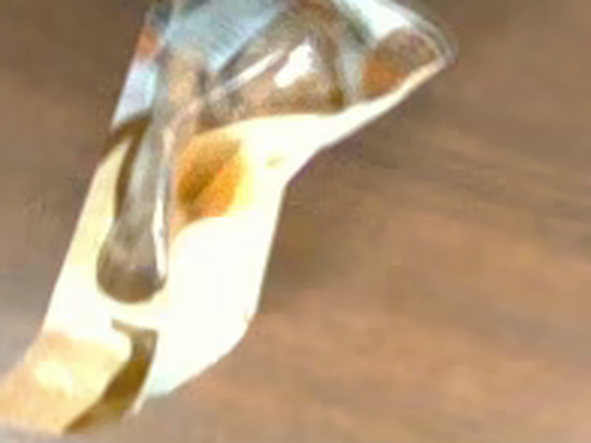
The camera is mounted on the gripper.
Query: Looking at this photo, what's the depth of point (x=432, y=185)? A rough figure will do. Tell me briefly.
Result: Point (x=432, y=185) lies at roughly 390 mm from the camera.
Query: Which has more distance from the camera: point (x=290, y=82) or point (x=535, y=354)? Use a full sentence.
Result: Between point (x=535, y=354) and point (x=290, y=82), the more distant from the lens is point (x=535, y=354).
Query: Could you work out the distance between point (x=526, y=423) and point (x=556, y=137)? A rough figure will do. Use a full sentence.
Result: The real-world distance between point (x=526, y=423) and point (x=556, y=137) is approximately 117 mm.
